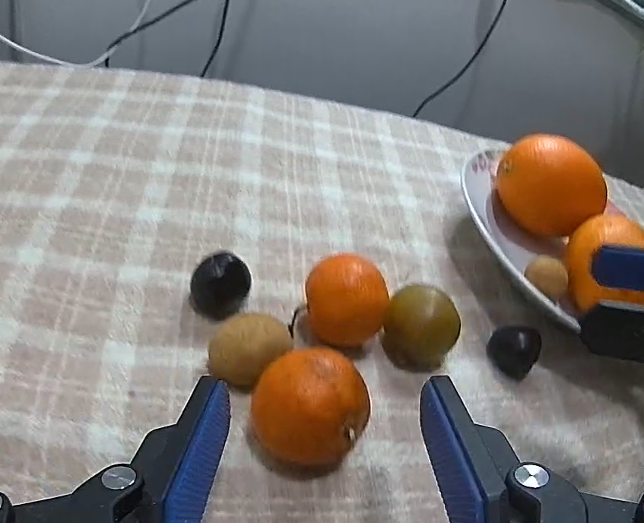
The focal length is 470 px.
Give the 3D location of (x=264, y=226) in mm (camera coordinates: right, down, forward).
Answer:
(-29, -17, 230)

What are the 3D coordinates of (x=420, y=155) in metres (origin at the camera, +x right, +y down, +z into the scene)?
(0.071, -0.077, 0.330)

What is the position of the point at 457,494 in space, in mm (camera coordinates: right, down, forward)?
(27, 47, 83)

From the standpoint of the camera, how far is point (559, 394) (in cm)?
20.2

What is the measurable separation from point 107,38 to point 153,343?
1.320 feet

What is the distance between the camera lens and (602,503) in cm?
6.9

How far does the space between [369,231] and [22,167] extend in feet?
0.63

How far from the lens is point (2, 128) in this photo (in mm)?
225

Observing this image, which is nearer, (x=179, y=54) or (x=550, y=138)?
(x=550, y=138)

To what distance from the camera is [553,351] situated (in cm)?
22.3

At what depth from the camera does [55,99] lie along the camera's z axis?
0.845 ft

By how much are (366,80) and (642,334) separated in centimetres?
44.9

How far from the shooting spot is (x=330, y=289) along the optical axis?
0.17m

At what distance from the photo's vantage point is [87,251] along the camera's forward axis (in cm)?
18.6

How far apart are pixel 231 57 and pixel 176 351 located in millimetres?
393

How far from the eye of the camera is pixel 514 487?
0.07 metres

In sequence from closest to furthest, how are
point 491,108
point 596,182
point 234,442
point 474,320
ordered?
1. point 234,442
2. point 474,320
3. point 596,182
4. point 491,108

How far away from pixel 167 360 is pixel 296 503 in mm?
69

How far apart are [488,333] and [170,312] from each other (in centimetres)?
15.0

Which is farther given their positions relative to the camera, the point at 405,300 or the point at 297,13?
the point at 297,13

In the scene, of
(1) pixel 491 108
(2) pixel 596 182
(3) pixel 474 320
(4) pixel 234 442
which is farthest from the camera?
(1) pixel 491 108

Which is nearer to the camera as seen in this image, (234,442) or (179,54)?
(234,442)

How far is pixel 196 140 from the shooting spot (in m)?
0.26
